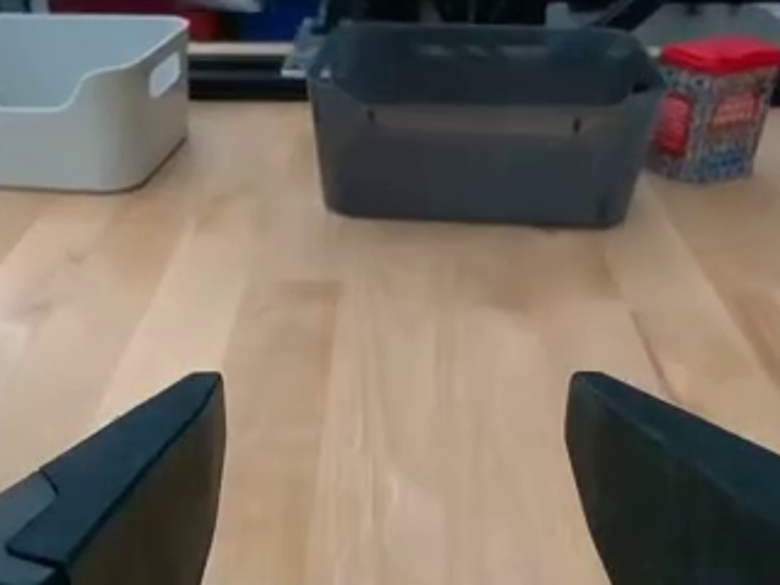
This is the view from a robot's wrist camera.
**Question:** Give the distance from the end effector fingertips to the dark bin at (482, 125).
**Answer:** 33.7 cm.

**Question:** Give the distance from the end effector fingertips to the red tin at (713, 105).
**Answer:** 44.3 cm.

